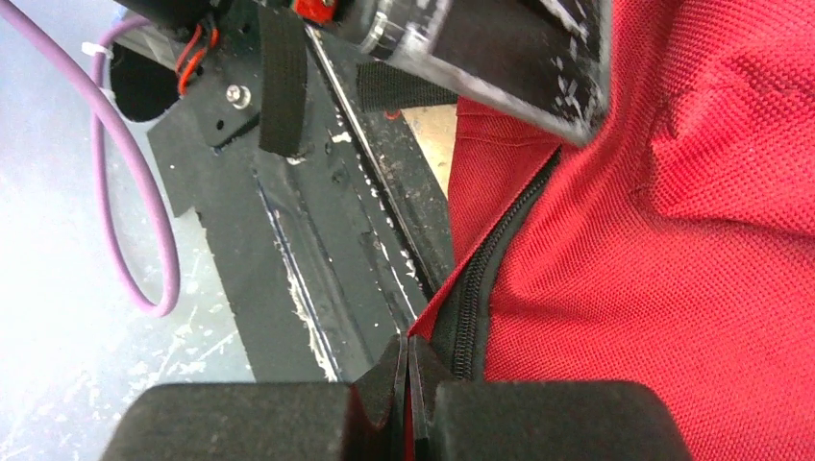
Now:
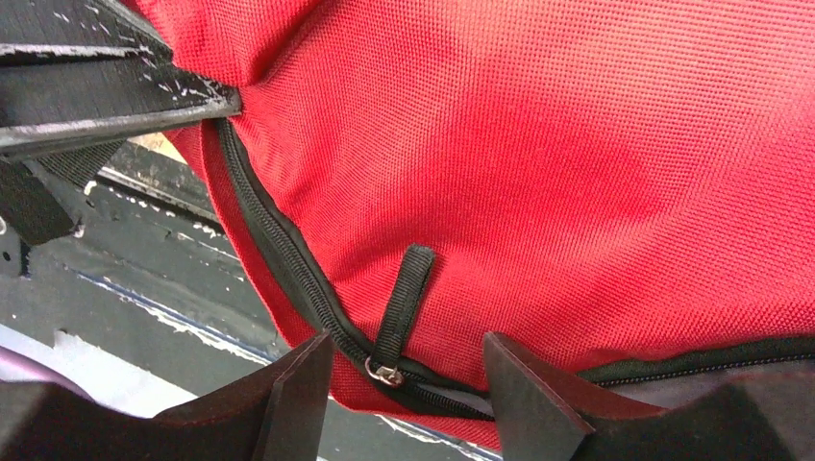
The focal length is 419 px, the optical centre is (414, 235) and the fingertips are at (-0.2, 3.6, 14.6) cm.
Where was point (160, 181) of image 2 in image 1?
[394, 179]
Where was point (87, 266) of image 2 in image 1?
[272, 190]
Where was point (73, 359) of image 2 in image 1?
[182, 241]
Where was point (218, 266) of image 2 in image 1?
[387, 300]
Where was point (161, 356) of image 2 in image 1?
[257, 314]
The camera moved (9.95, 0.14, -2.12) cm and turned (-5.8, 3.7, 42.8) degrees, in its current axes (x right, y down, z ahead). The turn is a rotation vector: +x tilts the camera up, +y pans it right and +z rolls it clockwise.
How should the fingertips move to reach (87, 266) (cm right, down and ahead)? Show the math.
In image 1: (272, 190)
Lens distortion: small
Corrected for the turn = (272, 190) rotated by (5.8, -3.7, -42.8) degrees = (235, 271)
Disparity in x = 235 - 87 = 148 px
Pixels from centre = 235 - 414 = -179 px
Depth = (focal length × move right - pixels from centre × move ahead) / disparity = (419 × 9.95 - (-179) × (-2.12)) / 148 = (4169.05 - 379.48) / 148 = 3789.57 / 148 = 25.6 cm
Right of the camera ≈ -20.3 cm
Down from the camera ≈ 1.9 cm
From the fingertips = (right, down, depth) - fingertips = (-20.3, 1.9, 25.6) - (-0.2, 3.6, 14.6) = (-20.1, -1.7, 11.0) cm
Is that point where the fingertips would close? no
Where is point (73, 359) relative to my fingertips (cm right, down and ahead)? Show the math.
In image 1: (182, 241)
Lens distortion: small
Corrected for the turn = (182, 241) rotated by (5.8, -3.7, -42.8) degrees = (205, 371)
Disparity in x = 205 - 73 = 132 px
Pixels from centre = 205 - 414 = -209 px
Depth = (focal length × move right - pixels from centre × move ahead) / disparity = (419 × 9.95 - (-209) × (-2.12)) / 132 = (4169.05 - 443.08) / 132 = 3725.97 / 132 = 28.2 cm
Right of the camera ≈ -23.4 cm
Down from the camera ≈ 8.5 cm
From the fingertips = (right, down, depth) - fingertips = (-23.4, 8.5, 28.2) - (-0.2, 3.6, 14.6) = (-23.2, 4.9, 13.6) cm
Is that point where the fingertips would close? no
